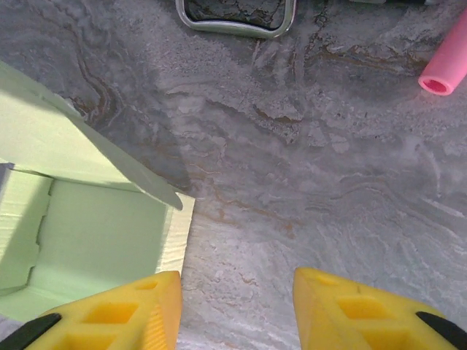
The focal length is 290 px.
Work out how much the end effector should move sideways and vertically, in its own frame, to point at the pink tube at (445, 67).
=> right 5.2 inches; up 2.3 inches
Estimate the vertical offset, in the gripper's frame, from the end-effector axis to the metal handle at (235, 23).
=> up 3.4 inches
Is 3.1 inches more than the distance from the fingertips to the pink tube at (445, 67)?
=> nope
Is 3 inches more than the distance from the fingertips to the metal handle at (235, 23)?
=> nope
